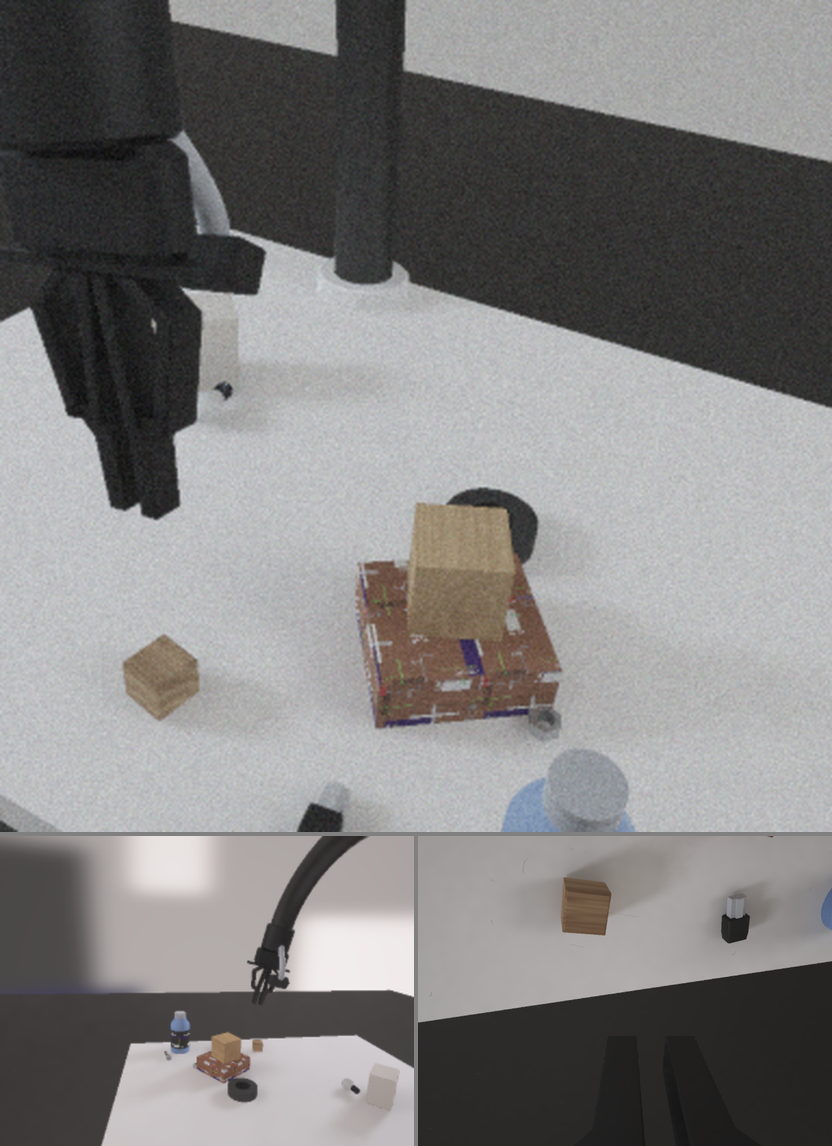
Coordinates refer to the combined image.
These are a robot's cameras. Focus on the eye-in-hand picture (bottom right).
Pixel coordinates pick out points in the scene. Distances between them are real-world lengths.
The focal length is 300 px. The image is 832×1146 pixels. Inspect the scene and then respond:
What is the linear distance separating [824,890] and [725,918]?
0.089m

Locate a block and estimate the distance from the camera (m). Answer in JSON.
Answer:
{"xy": [585, 906], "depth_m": 0.182}

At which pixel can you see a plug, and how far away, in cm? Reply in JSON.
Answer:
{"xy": [735, 919], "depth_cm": 22.6}

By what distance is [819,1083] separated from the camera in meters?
2.166

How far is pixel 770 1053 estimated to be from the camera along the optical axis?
6.012ft

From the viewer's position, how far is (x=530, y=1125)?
1724 millimetres

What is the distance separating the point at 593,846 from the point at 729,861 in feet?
0.314

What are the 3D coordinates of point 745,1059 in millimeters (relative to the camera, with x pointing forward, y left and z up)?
(1809, -713, -405)

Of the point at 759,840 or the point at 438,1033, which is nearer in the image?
the point at 759,840

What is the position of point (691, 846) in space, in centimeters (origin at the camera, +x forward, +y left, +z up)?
(20.2, -4.4, 9.6)

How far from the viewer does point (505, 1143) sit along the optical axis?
5.815 feet

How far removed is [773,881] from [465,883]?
21.3 centimetres

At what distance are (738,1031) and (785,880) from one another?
153.4cm

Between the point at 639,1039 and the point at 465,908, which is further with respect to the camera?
the point at 639,1039

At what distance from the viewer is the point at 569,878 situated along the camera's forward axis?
19.3 centimetres

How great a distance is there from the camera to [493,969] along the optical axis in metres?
0.221

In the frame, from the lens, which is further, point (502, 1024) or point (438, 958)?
point (502, 1024)

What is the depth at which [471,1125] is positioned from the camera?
5.294 ft

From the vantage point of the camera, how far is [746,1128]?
232.4 cm
